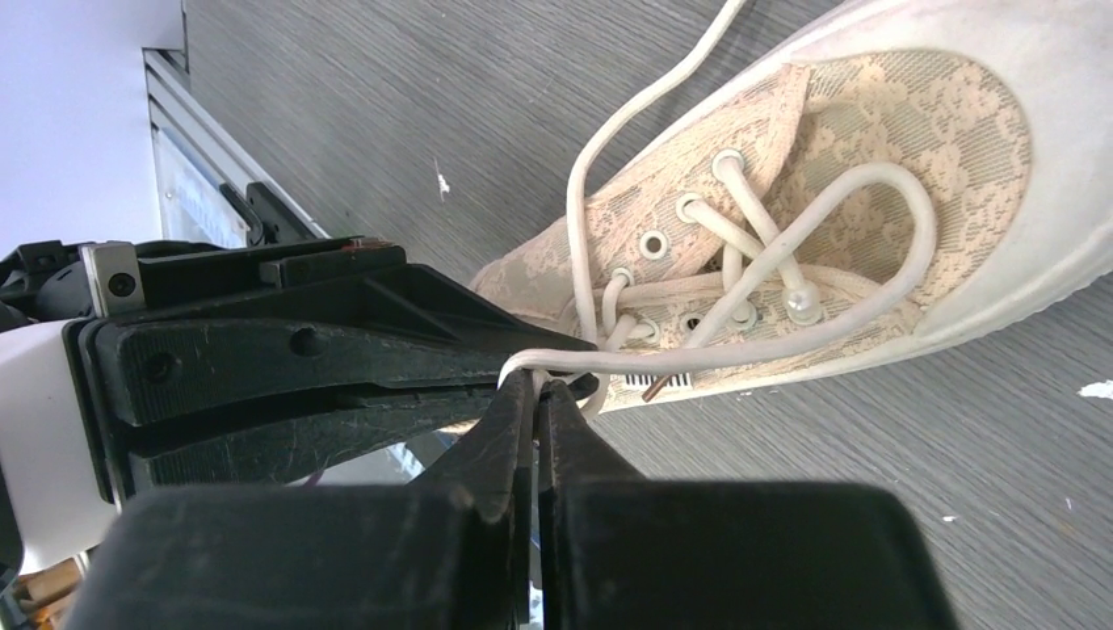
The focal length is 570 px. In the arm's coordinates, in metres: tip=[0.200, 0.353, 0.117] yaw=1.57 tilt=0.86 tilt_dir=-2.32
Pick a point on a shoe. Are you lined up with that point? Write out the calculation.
Shoe: at (918, 118)
Where the gripper would land if it went straight down: (635, 341)
Gap right in the image ≈ 0.066 m
Gap up in the image ≈ 0.068 m
Image right, in the arm's axes = (cos(yaw), sin(yaw)) = (cos(1.57), sin(1.57)) = (0.001, 1.000)
Image up, in the arm's axes = (-sin(yaw), cos(yaw)) = (-1.000, 0.001)
Move = gap right × image right + gap up × image up = 0.066 × (0.001, 1.000) + 0.068 × (-1.000, 0.001) = (-0.068, 0.066) m
Target = tip + move = (0.200, 0.353) + (-0.068, 0.066) = (0.132, 0.419) m
Length of the move = √((-0.068)² + 0.066²) = 0.095 m
Lined up (within 0.02 m)? 0.095 ≥ 0.02, so no
